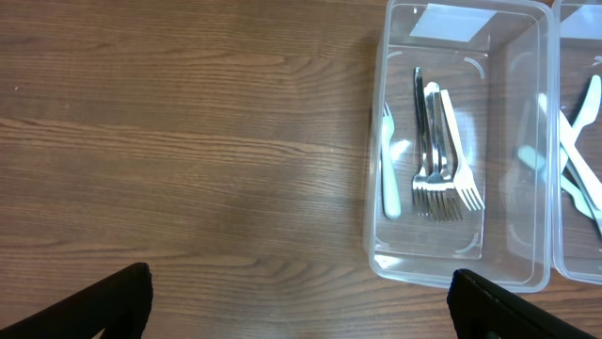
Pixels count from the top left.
(1) How much reach is still needed along the approach axis to get level with the white fork located at (463, 178)?
1: 20.6 cm
2: 29.1 cm
3: 58.4 cm
4: 41.2 cm
Solution: 2
(2) left or right of the gripper, the white fork located at (463, 178)?
1: left
2: right
Solution: 2
